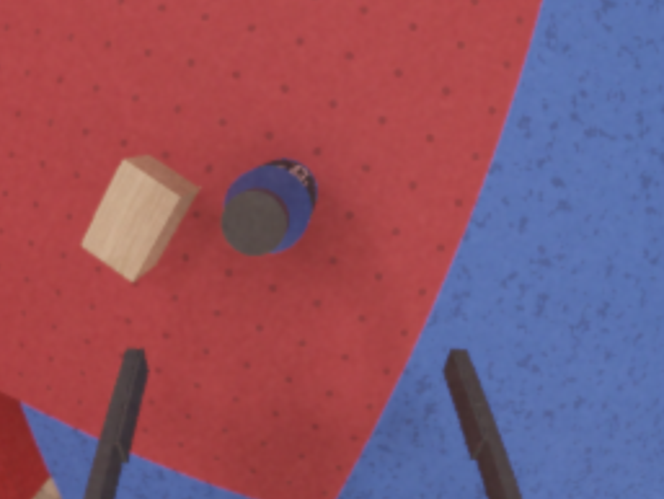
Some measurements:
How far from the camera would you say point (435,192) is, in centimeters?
Roughly 31.6 cm.

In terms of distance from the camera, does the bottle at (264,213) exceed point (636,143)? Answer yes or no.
No.

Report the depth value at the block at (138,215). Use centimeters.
Roughly 28.4 cm.

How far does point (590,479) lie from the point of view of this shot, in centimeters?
Roughly 37.4 cm.

